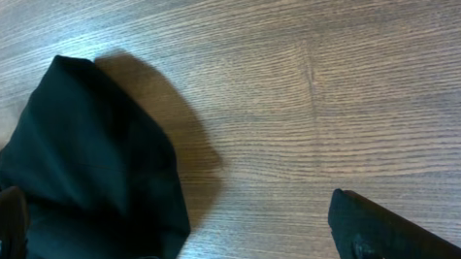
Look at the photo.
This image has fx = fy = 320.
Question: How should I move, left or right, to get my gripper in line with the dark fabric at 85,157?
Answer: Left

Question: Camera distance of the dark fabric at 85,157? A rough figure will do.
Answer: 25 centimeters

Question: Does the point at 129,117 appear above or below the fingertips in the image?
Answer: Above

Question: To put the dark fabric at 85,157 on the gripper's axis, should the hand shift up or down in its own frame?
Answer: Down

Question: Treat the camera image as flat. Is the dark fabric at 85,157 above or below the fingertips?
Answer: Above

